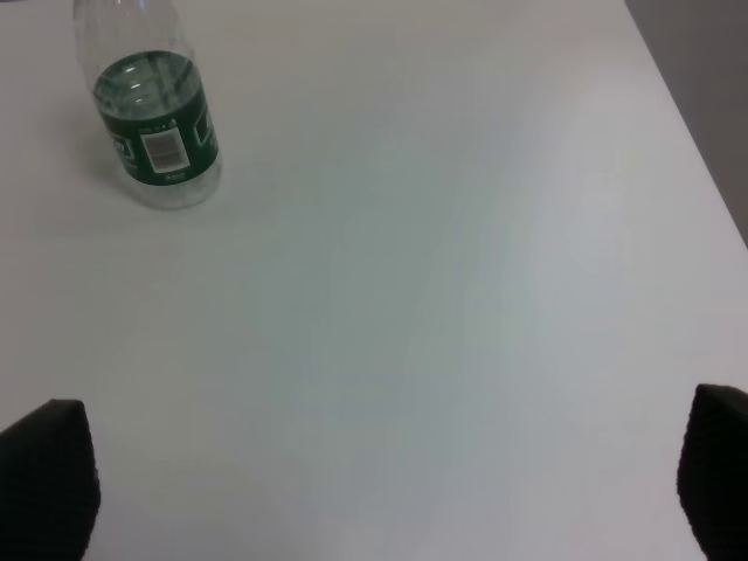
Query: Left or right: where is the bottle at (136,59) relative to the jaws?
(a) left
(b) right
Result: (a) left
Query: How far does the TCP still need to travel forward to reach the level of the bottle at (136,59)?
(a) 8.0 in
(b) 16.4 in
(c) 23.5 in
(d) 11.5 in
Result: (d) 11.5 in
